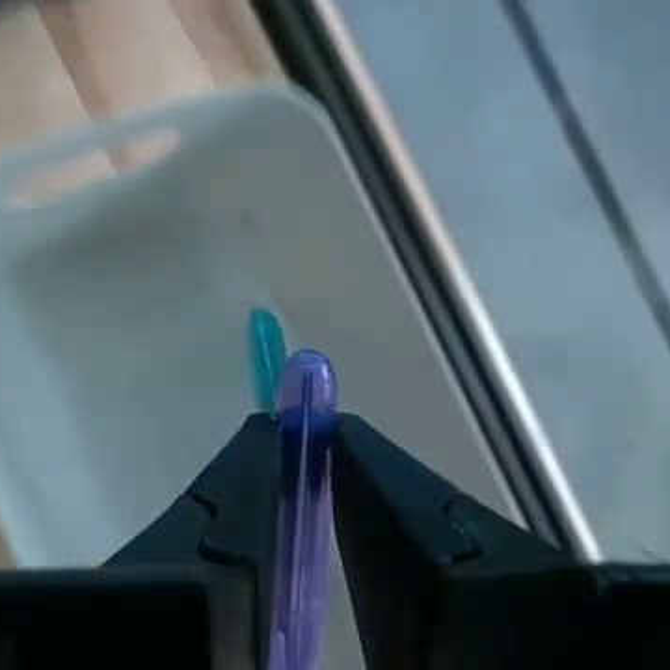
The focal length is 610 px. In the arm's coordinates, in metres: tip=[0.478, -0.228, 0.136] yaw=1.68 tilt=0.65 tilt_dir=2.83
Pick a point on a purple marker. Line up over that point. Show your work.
Purple marker: pixel (300, 475)
Where the gripper would land: (179, 457)
Offset right in the image ≈ -0.005 m (as if seen from straight overhead; perspective puts the point's pixel right of the landing spot)
Offset up in the image ≈ -0.007 m
Image right, in the arm's axes = (cos(yaw), sin(yaw)) = (cos(1.68), sin(1.68)) = (-0.109, 0.994)
Image up, in the arm's axes = (-sin(yaw), cos(yaw)) = (-0.994, -0.109)
Move = offset right * image right + offset up * image up = -0.005 * (-0.109, 0.994) + (-0.007) * (-0.994, -0.109) = (0.008, -0.004) m
Goal = tip + move = (0.478, -0.228) + (0.008, -0.004) = (0.486, -0.232) m
Distance to move = sqrt(0.008^2 + (-0.004)^2) = 0.009 m
Already lined up (within 0.02 m)? 0.009 < 0.02, so yes
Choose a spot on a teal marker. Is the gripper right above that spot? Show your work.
Teal marker: pixel (265, 354)
Where the gripper would land: (179, 457)
Offset right in the image ≈ 0.033 m
Offset up in the image ≈ 0.041 m
Image right, in the arm's axes = (cos(yaw), sin(yaw)) = (cos(1.68), sin(1.68)) = (-0.109, 0.994)
Image up, in the arm's axes = (-sin(yaw), cos(yaw)) = (-0.994, -0.109)
Move = offset right * image right + offset up * image up = 0.033 * (-0.109, 0.994) + 0.041 * (-0.994, -0.109) = (-0.044, 0.028) m
Goal = tip + move = (0.478, -0.228) + (-0.044, 0.028) = (0.434, -0.200) m
Distance to move = sqrt((-0.044)^2 + 0.028^2) = 0.052 m
Lined up (within 0.02 m)? 0.052 >= 0.02, so no
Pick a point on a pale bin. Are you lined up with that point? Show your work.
Pale bin: pixel (185, 315)
Where the gripper would land: (179, 457)
Offset right in the image ≈ 0.000 m
Offset up in the image ≈ 0.055 m
Image right, in the arm's axes = (cos(yaw), sin(yaw)) = (cos(1.68), sin(1.68)) = (-0.109, 0.994)
Image up, in the arm's axes = (-sin(yaw), cos(yaw)) = (-0.994, -0.109)
Move = offset right * image right + offset up * image up = 0.000 * (-0.109, 0.994) + 0.055 * (-0.994, -0.109) = (-0.055, -0.006) m
Goal = tip + move = (0.478, -0.228) + (-0.055, -0.006) = (0.423, -0.234) m
Distance to move = sqrt((-0.055)^2 + (-0.006)^2) = 0.055 m
Lined up (within 0.02 m)? 0.055 >= 0.02, so no
